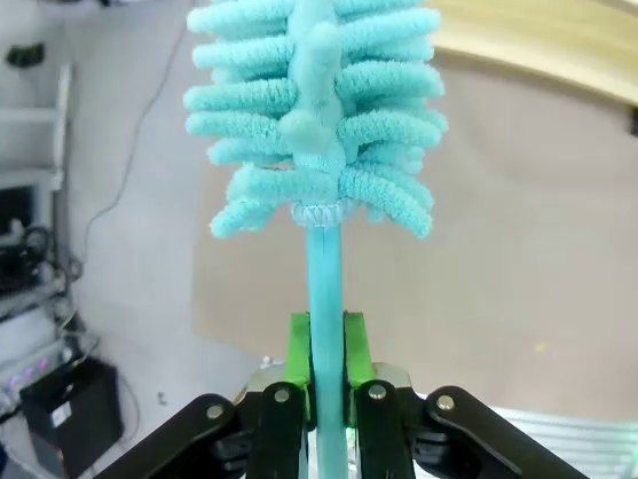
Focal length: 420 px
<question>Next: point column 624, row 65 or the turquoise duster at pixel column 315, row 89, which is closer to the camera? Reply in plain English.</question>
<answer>When point column 624, row 65 and the turquoise duster at pixel column 315, row 89 are compared by distance to the camera, the closer is the turquoise duster at pixel column 315, row 89.</answer>
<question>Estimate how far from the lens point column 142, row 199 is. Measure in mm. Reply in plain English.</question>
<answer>Seen from the camera, point column 142, row 199 lies at a depth of 1594 millimetres.</answer>
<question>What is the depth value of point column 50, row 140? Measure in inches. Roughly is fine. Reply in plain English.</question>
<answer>Relative to the camera, point column 50, row 140 sits at a depth of 66 inches.</answer>
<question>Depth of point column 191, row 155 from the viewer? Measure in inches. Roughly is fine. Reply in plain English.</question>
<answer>From the viewpoint of this photo, point column 191, row 155 is 59 inches away.</answer>
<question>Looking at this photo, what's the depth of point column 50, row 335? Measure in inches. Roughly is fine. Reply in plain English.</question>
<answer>From where the picture was taken, point column 50, row 335 is about 67 inches away.</answer>
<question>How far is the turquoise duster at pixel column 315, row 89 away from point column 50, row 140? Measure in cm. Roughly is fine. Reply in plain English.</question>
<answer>The estimated distance from point column 50, row 140 to the turquoise duster at pixel column 315, row 89 is 209 centimetres.</answer>
